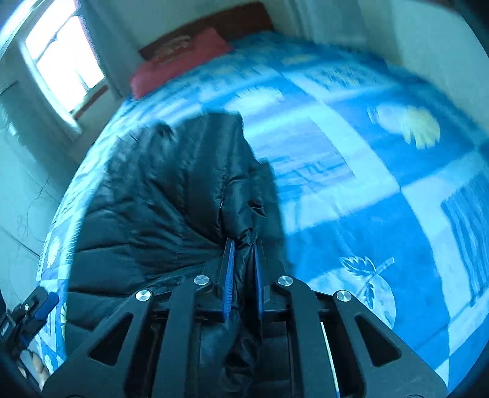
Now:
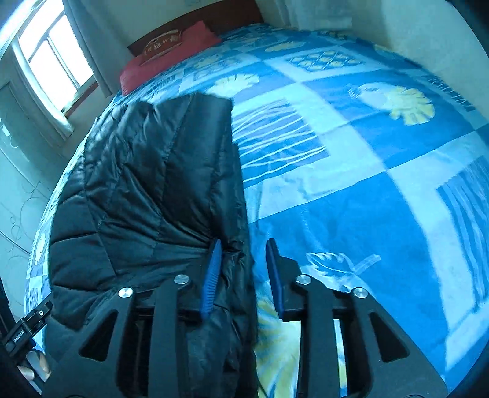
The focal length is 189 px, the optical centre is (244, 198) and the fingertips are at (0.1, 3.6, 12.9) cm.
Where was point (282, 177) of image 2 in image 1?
[317, 195]
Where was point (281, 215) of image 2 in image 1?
[318, 227]
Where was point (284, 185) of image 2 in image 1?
[320, 201]
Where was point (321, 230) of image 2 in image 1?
[350, 239]
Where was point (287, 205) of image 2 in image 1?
[322, 218]
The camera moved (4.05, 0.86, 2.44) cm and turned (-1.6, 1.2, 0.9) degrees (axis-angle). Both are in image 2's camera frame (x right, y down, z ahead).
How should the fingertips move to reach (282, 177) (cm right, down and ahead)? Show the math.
Match in image 1: (317, 195)
Lens distortion: too large to triangulate
Estimated depth ≈ 18.0 cm
Right of the camera = (x - centre x) * depth / focal length = (282 - 244) * 18.0 / 189 = 3.6 cm
Down from the camera = (y - centre y) * depth / focal length = (177 - 198) * 18.0 / 189 = -2.0 cm
Offset = (right, down, depth) - fingertips = (3.6, -2.0, 18.0) - (0.1, 3.6, 12.9) = (3.5, -5.6, 5.1) cm
Would the fingertips close on that exact spot? no
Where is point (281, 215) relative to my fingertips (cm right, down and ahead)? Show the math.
Match in image 1: (318, 227)
Lens distortion: too large to triangulate
Estimated depth ≈ 16.0 cm
Right of the camera = (x - centre x) * depth / focal length = (281 - 244) * 16.0 / 189 = 3.1 cm
Down from the camera = (y - centre y) * depth / focal length = (215 - 198) * 16.0 / 189 = 1.4 cm
Offset = (right, down, depth) - fingertips = (3.1, 1.4, 16.0) - (0.1, 3.6, 12.9) = (3.0, -2.2, 3.1) cm
Would the fingertips close on that exact spot? no
